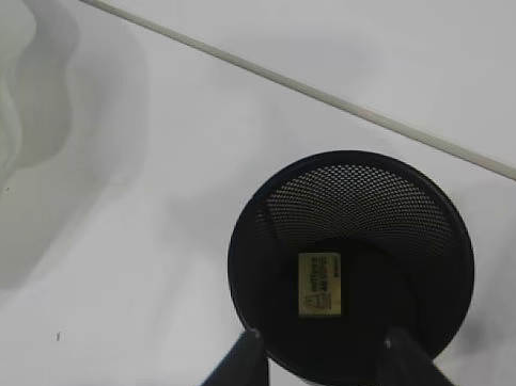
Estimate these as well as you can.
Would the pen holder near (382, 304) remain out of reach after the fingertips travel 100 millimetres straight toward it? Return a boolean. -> true
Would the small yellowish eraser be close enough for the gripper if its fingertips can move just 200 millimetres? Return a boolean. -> true
